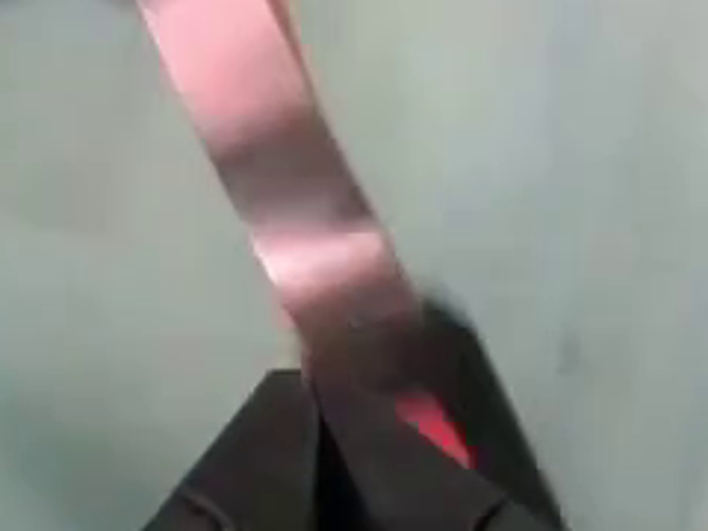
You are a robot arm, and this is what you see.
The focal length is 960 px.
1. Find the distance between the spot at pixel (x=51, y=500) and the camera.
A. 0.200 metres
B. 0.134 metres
A
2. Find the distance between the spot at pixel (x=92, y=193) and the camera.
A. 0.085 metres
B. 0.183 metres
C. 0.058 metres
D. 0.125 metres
B
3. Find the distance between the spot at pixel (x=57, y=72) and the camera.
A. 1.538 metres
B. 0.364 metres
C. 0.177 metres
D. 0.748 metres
C
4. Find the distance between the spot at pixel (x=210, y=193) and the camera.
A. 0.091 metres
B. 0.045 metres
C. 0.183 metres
C
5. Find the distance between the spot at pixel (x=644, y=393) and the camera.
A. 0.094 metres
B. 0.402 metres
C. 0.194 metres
C
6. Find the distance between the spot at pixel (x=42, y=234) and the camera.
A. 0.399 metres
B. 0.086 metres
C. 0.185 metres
C
